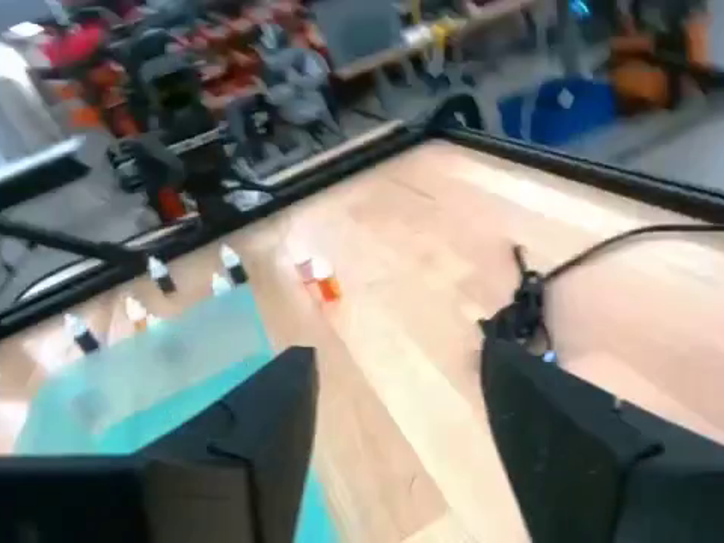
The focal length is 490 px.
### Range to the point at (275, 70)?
Roughly 2183 mm from the viewpoint.

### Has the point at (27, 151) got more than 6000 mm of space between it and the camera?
no

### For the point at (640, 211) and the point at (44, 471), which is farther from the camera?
Looks like the point at (640, 211).

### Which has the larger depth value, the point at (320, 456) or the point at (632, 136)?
the point at (632, 136)

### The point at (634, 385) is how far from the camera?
I'd estimate 288 mm.

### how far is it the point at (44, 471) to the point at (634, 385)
I'd say 317 mm.

